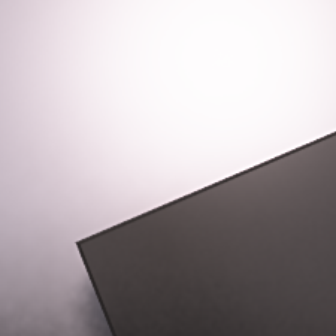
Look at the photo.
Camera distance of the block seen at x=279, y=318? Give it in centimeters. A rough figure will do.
8 centimeters
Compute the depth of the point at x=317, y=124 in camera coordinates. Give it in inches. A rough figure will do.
4 inches
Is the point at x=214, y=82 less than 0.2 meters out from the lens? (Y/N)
Y
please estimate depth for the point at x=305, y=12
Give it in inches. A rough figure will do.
5 inches
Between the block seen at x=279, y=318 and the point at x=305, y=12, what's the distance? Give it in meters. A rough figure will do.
0.06 meters
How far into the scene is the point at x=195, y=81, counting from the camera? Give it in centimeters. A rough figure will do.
11 centimeters
